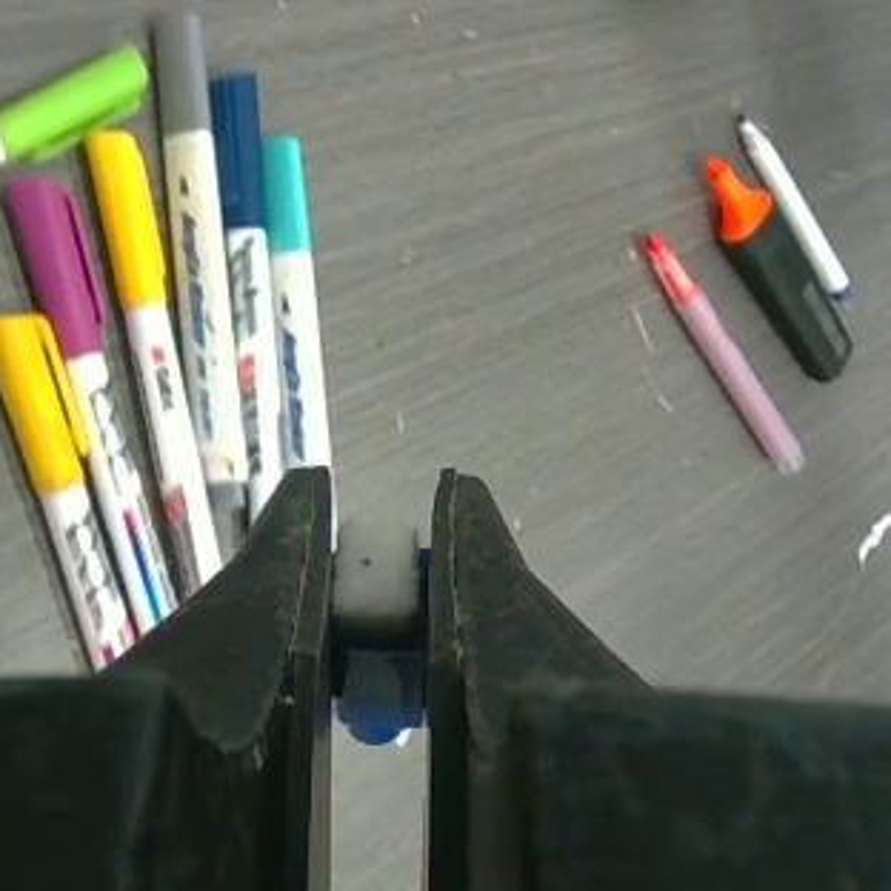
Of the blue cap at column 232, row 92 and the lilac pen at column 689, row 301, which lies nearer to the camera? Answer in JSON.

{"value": "blue cap"}

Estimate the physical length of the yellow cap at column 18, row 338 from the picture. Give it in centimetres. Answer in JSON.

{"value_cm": 4}

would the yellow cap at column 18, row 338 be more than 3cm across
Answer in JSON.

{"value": false}

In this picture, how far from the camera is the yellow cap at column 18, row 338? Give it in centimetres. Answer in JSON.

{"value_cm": 24}

